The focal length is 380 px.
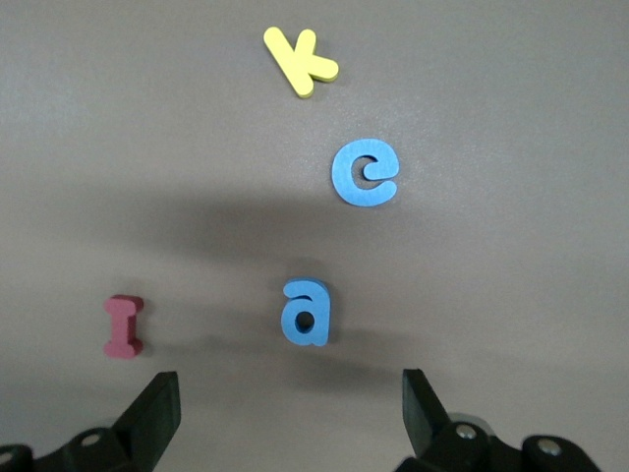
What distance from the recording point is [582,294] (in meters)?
0.184

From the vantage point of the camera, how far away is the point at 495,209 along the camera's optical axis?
0.181m

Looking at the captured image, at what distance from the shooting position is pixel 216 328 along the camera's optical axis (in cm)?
19.5

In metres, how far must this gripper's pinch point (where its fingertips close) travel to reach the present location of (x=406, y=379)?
0.051

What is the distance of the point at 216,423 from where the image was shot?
202mm

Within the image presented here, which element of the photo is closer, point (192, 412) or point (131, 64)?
point (131, 64)

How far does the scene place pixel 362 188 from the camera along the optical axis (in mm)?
182

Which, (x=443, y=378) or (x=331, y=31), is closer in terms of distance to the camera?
(x=331, y=31)

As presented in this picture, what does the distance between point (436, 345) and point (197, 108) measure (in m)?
0.165

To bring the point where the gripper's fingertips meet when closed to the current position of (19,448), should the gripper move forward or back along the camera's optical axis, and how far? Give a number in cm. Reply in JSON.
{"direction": "back", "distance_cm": 6.5}

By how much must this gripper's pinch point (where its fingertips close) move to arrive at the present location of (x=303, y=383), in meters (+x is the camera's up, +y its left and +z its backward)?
(-0.016, -0.004, -0.034)

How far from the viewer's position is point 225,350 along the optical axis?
197 millimetres

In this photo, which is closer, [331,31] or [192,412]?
[331,31]

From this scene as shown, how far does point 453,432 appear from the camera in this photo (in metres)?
0.104

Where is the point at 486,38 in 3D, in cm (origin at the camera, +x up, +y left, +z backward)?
(9.0, -7.7, -17.0)

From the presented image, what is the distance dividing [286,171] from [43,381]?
6.78 inches

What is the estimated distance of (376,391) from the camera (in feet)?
0.643

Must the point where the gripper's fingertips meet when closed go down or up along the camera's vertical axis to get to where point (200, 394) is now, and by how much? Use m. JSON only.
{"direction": "down", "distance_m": 0.024}

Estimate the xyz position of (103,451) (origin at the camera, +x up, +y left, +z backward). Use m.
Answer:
(-0.056, 0.055, -0.098)

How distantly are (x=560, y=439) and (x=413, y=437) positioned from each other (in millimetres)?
48

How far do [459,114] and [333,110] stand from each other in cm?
5.8

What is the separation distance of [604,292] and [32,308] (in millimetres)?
290

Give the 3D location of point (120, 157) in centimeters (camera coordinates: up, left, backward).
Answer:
(3.9, 9.6, -18.5)

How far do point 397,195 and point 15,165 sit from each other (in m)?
0.189

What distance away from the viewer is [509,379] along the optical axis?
0.630ft
